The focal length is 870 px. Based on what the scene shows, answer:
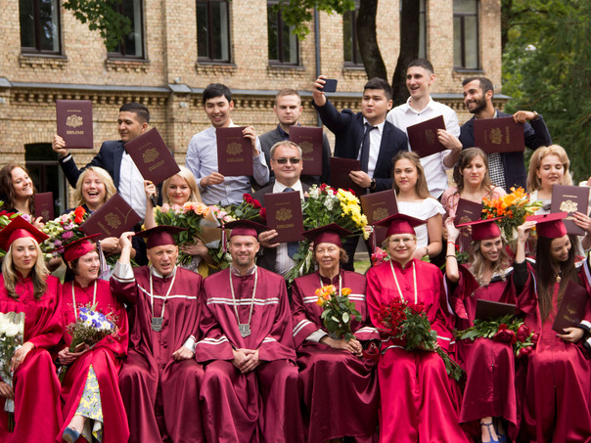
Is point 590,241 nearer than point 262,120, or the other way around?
point 590,241

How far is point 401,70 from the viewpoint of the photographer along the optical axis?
16286 millimetres

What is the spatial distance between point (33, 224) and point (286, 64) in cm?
1649

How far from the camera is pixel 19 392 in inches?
279

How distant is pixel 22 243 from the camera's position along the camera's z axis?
24.6 ft

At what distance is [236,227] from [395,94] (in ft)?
29.5

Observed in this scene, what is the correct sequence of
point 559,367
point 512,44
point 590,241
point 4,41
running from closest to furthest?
point 559,367 < point 590,241 < point 4,41 < point 512,44

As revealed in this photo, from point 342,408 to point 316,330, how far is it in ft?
2.52

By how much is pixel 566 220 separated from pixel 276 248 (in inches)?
109

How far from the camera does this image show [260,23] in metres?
23.5

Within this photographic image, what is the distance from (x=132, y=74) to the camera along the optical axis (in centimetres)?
2205

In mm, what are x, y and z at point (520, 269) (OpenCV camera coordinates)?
(1972, 421, 7637)

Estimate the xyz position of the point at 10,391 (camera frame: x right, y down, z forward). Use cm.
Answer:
(-236, 141, 721)

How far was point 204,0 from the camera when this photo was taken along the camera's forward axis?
2305cm

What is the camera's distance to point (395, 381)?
7261mm

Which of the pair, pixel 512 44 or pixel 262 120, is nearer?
pixel 262 120

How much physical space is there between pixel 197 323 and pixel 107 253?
1.22 m

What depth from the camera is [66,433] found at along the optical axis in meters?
6.84

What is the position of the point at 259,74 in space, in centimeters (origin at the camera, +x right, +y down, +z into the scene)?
(-96, -396, 2352)

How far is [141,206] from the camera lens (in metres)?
9.12

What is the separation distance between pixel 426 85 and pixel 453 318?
295cm

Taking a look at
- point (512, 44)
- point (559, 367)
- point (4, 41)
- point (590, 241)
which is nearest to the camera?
point (559, 367)

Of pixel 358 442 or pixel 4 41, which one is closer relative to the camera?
pixel 358 442
